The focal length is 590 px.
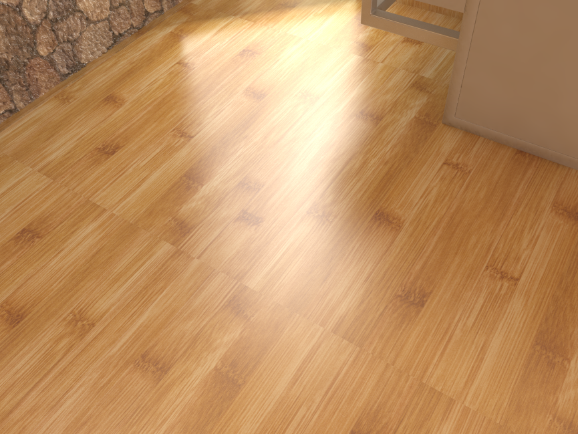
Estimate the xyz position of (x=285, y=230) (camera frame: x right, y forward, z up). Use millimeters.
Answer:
(-7, 1285, -29)

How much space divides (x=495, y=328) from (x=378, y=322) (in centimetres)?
21

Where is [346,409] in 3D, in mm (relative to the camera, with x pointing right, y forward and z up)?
(97, 1015, -326)

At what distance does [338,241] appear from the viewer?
1261mm

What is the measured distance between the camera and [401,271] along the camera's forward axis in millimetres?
1203

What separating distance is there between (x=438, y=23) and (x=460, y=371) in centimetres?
117

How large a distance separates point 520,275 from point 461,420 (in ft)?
1.11

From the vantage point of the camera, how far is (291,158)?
1.44m

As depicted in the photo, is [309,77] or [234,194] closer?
[234,194]

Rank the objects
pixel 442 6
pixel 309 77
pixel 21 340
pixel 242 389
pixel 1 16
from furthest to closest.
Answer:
1. pixel 309 77
2. pixel 1 16
3. pixel 442 6
4. pixel 21 340
5. pixel 242 389

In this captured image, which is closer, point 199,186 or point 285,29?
point 199,186

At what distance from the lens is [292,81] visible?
1.65 m

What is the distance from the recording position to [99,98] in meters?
1.63

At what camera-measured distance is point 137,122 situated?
5.08 ft

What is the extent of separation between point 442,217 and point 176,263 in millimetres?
581

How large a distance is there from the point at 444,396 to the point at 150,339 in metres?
0.54

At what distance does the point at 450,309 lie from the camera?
3.74 feet

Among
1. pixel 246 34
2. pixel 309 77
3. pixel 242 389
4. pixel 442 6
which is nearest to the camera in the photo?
pixel 242 389

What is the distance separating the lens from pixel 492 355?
3.53 feet

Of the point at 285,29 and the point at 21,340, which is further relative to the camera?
the point at 285,29

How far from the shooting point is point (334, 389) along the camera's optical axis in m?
1.04

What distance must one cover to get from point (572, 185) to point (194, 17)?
1241 millimetres

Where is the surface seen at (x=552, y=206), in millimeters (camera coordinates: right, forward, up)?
(575, 1308, 24)
